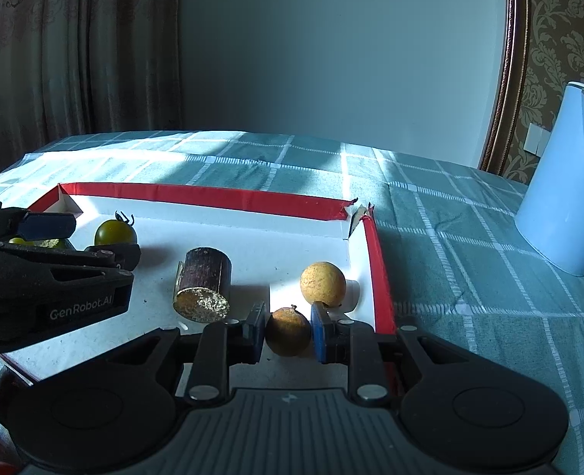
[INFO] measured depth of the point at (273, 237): 23.8 centimetres
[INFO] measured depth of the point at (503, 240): 27.5 centimetres
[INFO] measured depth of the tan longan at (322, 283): 16.9 centimetres
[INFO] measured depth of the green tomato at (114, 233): 16.9 centimetres
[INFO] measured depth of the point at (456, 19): 58.9 centimetres
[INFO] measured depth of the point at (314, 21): 78.1 centimetres
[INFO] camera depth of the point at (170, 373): 7.1 centimetres
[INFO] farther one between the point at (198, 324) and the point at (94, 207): the point at (94, 207)
